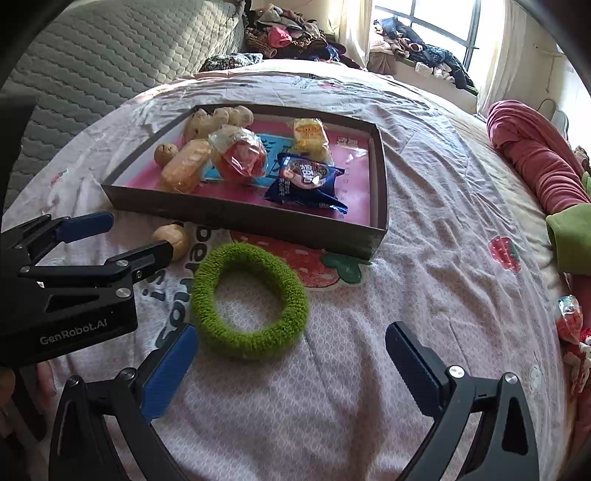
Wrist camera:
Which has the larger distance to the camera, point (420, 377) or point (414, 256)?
point (414, 256)

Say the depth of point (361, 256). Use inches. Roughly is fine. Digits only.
7

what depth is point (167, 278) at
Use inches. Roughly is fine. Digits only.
6

